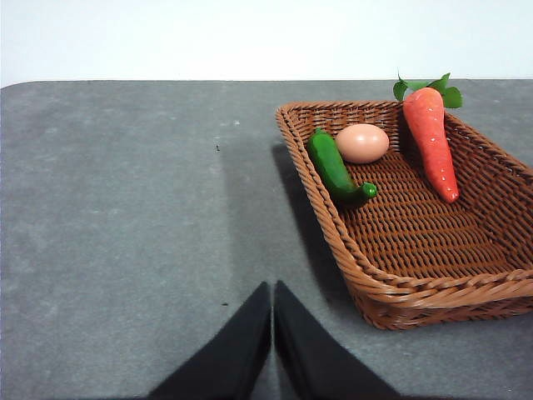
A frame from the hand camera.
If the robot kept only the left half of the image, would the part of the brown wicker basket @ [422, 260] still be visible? no
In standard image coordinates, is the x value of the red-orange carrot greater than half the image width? yes
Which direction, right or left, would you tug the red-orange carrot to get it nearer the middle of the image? left
